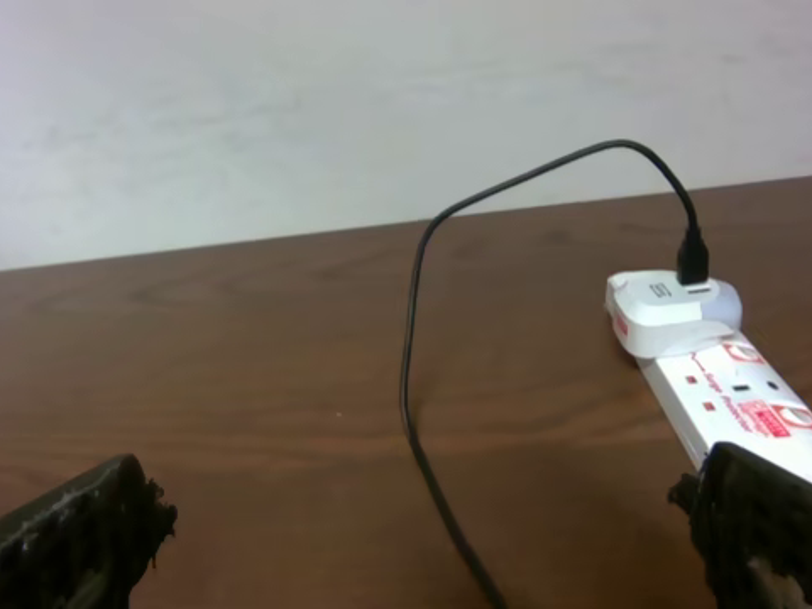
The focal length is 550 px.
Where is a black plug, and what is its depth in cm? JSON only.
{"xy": [694, 259], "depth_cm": 33.3}
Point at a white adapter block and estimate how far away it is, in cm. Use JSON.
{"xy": [728, 400], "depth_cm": 29.6}
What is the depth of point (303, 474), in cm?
32.4
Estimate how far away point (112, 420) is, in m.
0.399
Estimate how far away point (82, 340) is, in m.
0.511
